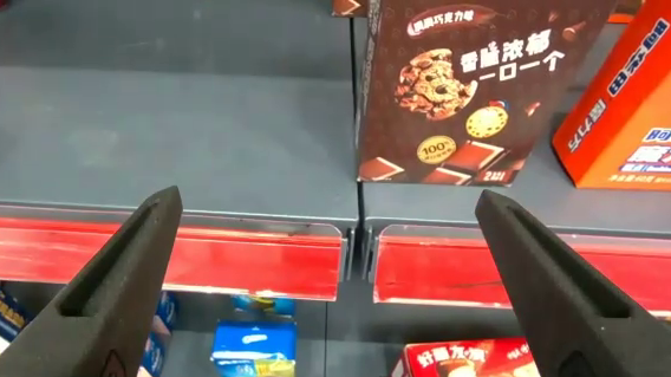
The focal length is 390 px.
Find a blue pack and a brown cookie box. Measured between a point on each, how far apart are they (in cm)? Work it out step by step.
Blue pack: pixel (254, 344), depth ~ 45.5 cm
Brown cookie box: pixel (516, 41), depth ~ 16.2 cm
Difference across the image ~ 27.4 cm
Depth difference = 45.5 - 16.2 = 29.3 cm
Distance = sqrt(difference across the image**2 + depth difference**2) = sqrt(27.4**2 + 29.3**2) = 40.1 cm
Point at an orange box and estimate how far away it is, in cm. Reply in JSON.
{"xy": [619, 136], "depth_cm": 19.6}
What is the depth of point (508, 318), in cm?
58.5
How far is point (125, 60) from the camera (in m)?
0.32
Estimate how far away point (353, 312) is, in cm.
60.5
